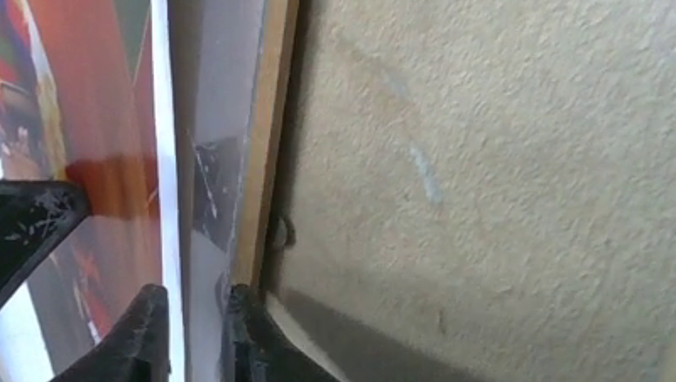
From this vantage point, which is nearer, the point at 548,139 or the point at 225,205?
the point at 548,139

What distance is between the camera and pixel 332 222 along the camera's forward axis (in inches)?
4.75

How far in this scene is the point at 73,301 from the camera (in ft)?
0.879

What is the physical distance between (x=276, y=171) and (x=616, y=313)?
0.061 metres

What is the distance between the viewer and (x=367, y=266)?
0.385 ft

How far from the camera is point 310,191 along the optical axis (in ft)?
0.402

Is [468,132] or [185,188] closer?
[468,132]

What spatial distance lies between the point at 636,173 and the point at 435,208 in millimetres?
29

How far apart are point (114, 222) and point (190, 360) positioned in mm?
50

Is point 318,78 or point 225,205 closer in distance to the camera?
point 318,78

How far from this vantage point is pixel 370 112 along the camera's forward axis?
0.348ft

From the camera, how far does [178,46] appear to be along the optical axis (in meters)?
0.138

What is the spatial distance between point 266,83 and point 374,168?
0.075 feet

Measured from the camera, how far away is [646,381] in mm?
86

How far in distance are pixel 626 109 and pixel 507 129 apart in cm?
1.4

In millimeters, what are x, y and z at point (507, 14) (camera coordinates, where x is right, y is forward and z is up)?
(18, 85, 19)

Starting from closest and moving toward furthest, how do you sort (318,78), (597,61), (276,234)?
(597,61)
(318,78)
(276,234)

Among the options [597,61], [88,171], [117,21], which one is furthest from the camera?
[88,171]

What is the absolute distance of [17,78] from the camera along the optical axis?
241mm

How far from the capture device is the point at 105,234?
21.0 cm

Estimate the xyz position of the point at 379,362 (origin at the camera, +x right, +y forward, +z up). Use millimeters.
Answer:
(6, 124, -28)

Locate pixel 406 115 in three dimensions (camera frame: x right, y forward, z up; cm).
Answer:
(0.8, 10.1, 1.0)

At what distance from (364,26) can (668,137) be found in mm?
41
